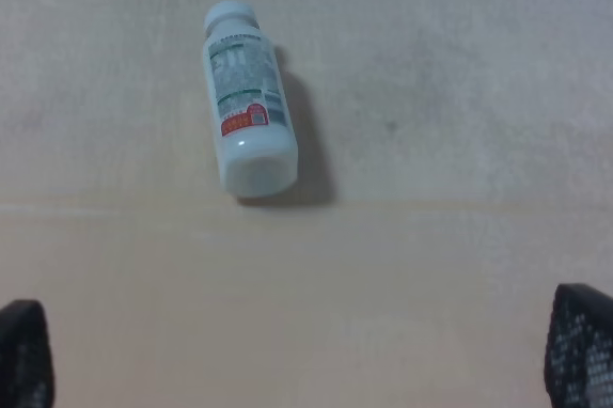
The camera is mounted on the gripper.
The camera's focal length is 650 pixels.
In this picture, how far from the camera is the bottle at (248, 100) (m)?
It's roughly 0.418 meters from the lens.

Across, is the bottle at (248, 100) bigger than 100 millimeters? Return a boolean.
false

